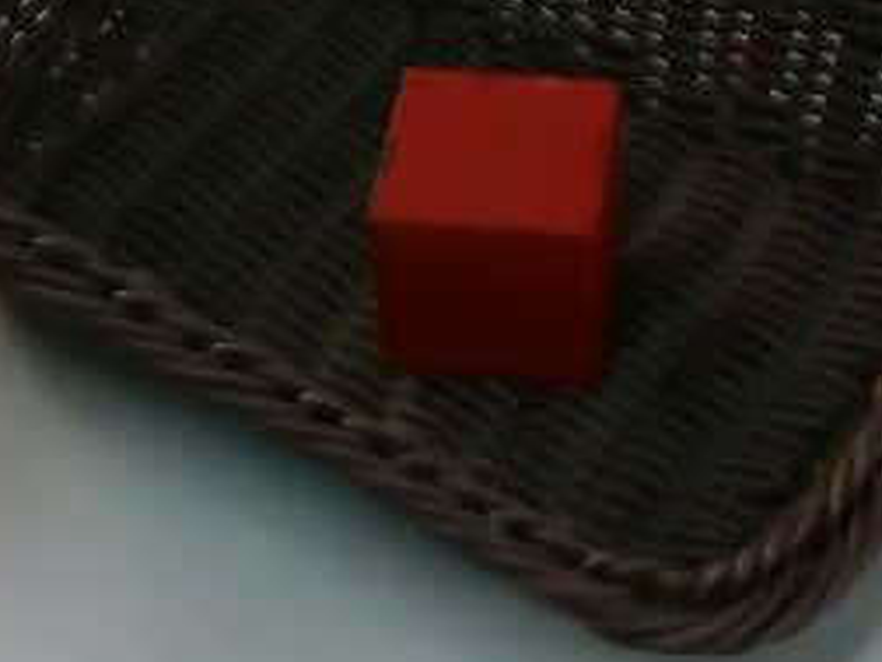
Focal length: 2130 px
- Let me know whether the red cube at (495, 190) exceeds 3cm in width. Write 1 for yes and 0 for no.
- 1
